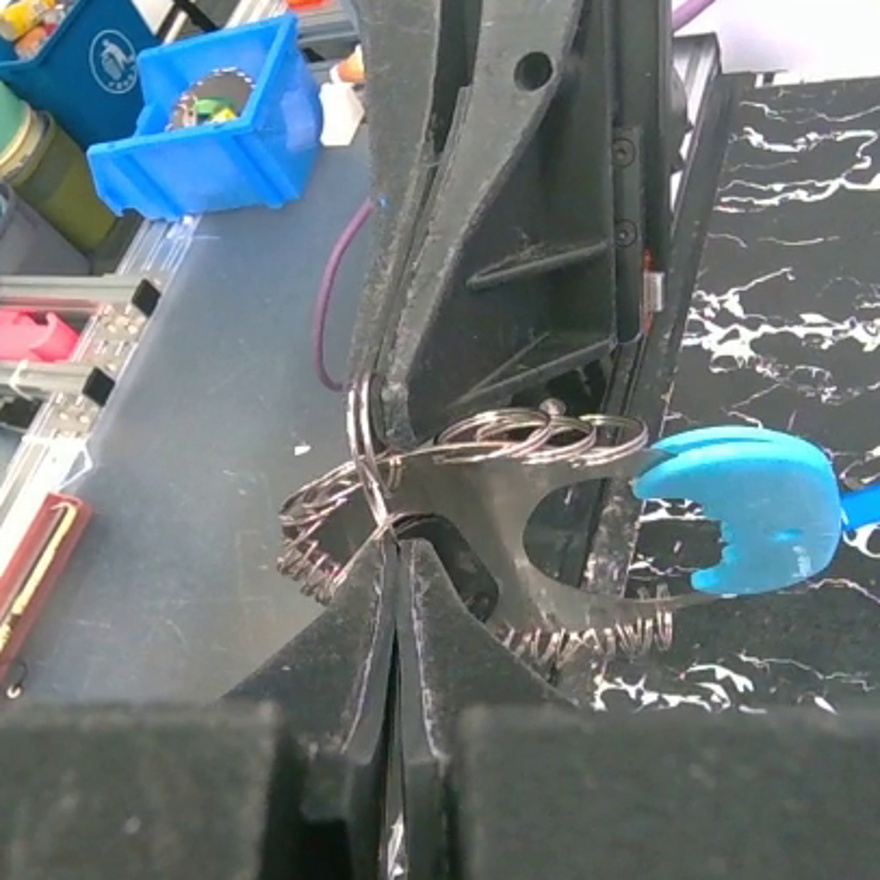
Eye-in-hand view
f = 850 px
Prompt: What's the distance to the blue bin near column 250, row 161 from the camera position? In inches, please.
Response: 32.2 inches.

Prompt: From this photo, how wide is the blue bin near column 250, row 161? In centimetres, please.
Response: 24.1 centimetres.

